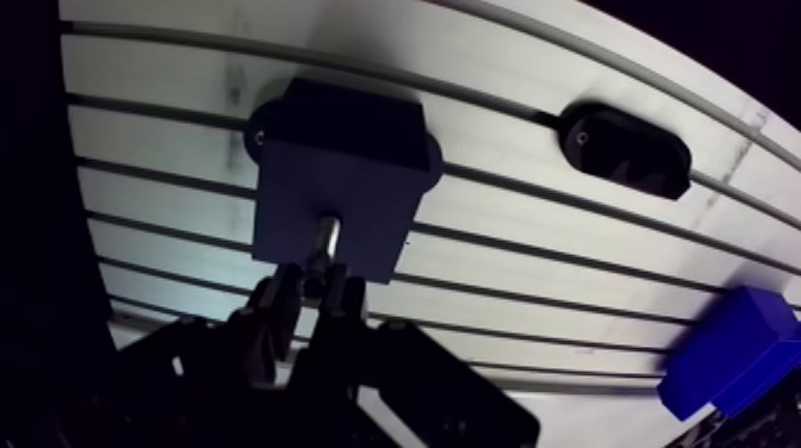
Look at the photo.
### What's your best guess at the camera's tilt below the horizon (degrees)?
50°

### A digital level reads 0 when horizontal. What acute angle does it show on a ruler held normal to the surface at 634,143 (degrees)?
15°

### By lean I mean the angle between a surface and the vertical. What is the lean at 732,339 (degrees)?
0°

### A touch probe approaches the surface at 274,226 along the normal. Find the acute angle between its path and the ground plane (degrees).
89°

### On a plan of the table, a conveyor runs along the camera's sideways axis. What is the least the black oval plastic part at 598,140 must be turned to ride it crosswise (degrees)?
86°

